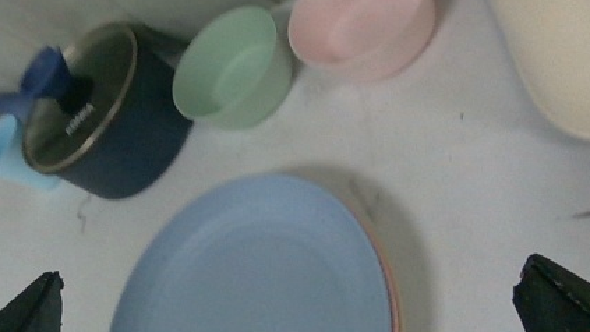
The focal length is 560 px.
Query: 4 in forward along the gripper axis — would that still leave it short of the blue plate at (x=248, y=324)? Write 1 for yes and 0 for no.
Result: 1
